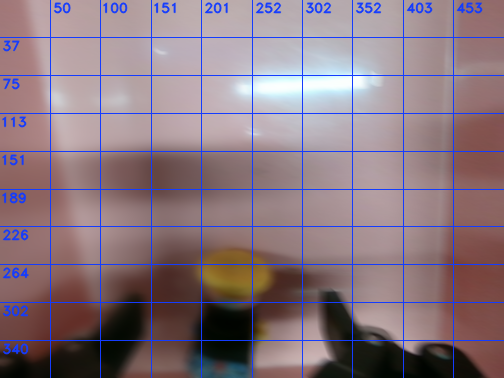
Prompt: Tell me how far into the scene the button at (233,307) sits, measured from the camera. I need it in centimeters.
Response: 16

